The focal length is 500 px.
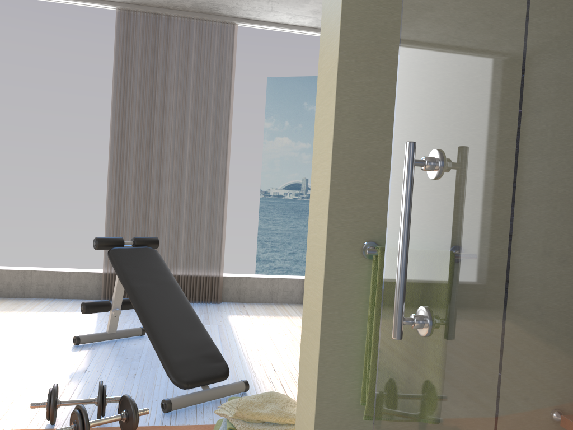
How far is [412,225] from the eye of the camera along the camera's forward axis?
0.82 m

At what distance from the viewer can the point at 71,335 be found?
11.6ft

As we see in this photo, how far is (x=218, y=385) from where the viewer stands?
2787mm

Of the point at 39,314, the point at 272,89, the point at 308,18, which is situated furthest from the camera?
the point at 272,89

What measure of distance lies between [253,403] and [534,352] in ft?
5.60

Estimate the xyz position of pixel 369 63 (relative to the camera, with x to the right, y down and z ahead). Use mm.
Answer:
(204, -375, 1229)

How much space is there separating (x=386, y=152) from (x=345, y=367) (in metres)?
0.55

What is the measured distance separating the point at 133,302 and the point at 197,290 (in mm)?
1999

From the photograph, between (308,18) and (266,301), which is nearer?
(308,18)

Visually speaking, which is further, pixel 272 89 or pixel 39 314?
pixel 272 89

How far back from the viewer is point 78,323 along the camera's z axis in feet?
12.7

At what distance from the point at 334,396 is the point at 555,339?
839mm

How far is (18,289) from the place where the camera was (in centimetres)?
459

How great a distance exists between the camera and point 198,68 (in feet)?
15.6

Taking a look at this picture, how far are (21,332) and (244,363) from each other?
5.48 feet

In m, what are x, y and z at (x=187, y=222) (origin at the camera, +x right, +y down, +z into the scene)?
(-0.96, 0.07, 4.78)

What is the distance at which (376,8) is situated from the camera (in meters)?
1.23

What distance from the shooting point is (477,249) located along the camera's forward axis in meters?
0.63

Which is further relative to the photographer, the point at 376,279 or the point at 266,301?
the point at 266,301

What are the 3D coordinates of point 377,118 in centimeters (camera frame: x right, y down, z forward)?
(23, -24, 124)

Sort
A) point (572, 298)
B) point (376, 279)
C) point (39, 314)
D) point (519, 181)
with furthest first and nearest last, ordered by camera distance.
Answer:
point (39, 314) → point (376, 279) → point (519, 181) → point (572, 298)

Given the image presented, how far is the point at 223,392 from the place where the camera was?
259cm

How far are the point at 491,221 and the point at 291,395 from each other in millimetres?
2330
